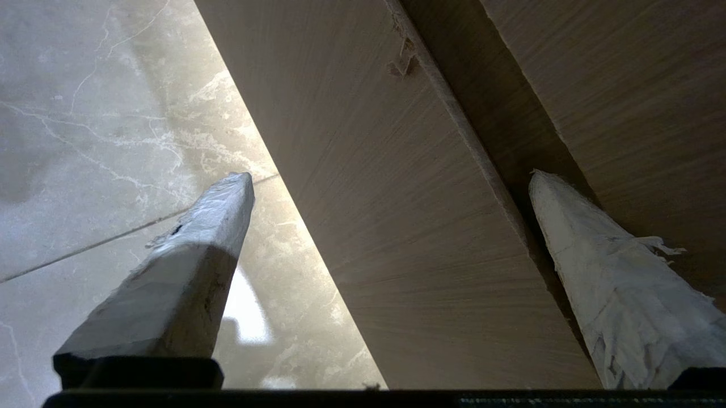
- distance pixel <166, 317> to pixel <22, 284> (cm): 54
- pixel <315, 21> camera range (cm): 18
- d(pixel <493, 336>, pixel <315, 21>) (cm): 17
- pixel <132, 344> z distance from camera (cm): 6
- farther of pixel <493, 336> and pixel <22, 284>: pixel <22, 284>
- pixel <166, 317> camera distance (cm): 7
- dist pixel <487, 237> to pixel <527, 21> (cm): 7
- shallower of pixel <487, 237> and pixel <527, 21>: pixel <527, 21>
